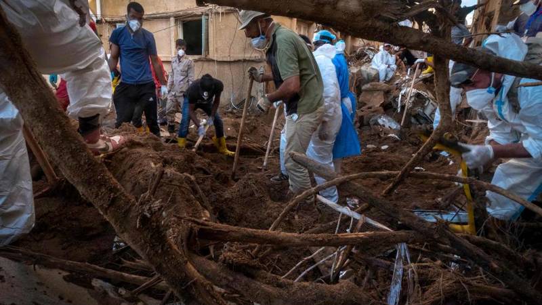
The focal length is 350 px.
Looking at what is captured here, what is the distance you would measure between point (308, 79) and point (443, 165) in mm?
3745

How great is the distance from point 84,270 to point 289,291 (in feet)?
4.60

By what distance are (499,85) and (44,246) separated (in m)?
3.53

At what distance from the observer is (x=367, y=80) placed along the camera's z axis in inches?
448

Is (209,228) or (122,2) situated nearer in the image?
(209,228)

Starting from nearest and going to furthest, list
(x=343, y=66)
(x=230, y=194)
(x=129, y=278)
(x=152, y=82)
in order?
(x=129, y=278)
(x=230, y=194)
(x=343, y=66)
(x=152, y=82)

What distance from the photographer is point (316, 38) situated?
195 inches

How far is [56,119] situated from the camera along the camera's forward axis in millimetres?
1310

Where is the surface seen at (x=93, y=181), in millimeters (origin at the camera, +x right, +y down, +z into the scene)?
(-662, 110, 1322)

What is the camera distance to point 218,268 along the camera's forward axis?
55.1 inches

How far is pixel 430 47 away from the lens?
50.4 inches

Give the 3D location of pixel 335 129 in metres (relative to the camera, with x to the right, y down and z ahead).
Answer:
(0.77, -0.28, 4.23)

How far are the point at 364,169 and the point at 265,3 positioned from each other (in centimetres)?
536

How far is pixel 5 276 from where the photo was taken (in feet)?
7.19

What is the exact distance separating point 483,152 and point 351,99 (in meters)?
2.92

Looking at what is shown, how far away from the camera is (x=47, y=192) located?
117 inches

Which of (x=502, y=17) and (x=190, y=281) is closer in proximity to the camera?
(x=190, y=281)

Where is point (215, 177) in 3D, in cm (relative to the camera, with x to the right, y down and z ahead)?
(-67, 31, 428)

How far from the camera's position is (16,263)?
2.28m

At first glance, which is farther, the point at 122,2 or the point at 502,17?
the point at 122,2

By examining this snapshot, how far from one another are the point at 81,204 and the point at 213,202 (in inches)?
42.9

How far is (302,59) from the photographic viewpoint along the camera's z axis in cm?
366

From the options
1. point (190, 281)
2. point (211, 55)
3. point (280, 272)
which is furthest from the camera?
point (211, 55)
